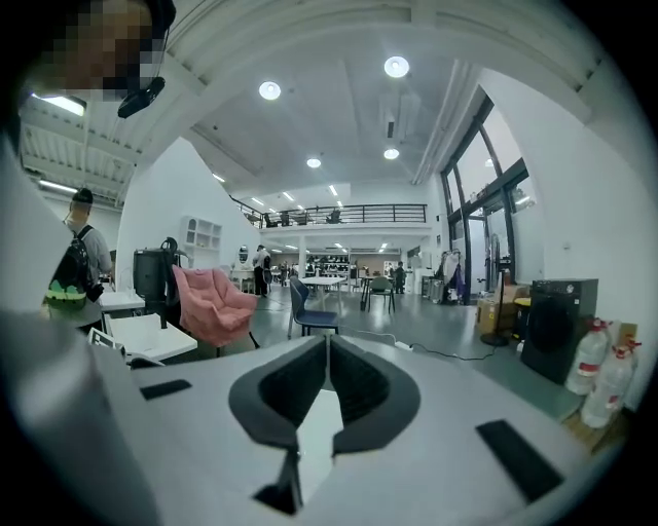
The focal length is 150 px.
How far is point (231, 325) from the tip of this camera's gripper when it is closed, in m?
1.408

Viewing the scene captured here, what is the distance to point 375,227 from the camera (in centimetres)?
577.8

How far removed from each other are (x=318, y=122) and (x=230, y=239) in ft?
15.422

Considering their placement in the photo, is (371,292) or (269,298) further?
(269,298)

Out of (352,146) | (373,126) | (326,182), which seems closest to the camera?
(373,126)

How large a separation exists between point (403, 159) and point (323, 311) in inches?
259.75

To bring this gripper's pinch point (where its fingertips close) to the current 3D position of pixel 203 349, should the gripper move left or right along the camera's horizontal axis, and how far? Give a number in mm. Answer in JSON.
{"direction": "left", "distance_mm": 1340}

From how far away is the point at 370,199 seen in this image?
619.7 centimetres

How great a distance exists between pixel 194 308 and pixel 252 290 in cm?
369.6

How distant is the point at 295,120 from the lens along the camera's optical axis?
4050 millimetres

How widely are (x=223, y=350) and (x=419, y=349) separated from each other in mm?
2159

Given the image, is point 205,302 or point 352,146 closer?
point 205,302

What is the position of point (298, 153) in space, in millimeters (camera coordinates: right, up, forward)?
(-1230, 4468, 5603)

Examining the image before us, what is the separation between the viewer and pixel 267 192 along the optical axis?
25.020ft

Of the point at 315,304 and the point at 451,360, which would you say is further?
the point at 315,304

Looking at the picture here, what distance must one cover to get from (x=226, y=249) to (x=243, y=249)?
697 mm

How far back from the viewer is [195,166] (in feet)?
8.397

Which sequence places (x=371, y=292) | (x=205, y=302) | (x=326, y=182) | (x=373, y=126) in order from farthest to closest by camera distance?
(x=326, y=182) → (x=373, y=126) → (x=371, y=292) → (x=205, y=302)

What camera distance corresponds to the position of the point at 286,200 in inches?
354.33

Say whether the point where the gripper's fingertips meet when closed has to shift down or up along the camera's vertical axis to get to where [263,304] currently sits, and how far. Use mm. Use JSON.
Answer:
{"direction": "down", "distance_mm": 987}

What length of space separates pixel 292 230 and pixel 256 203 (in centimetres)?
442.9

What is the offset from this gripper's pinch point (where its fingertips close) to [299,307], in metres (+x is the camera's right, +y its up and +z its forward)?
(-0.251, -0.364, 1.244)

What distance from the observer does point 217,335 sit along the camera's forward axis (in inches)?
40.35

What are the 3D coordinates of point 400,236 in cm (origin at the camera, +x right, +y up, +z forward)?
(289.0, 99.2, 585.9)

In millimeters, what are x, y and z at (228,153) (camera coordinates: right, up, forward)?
(-4291, 4656, 5199)

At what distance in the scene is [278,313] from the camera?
2.834 metres

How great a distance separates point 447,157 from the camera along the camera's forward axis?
138.91 inches
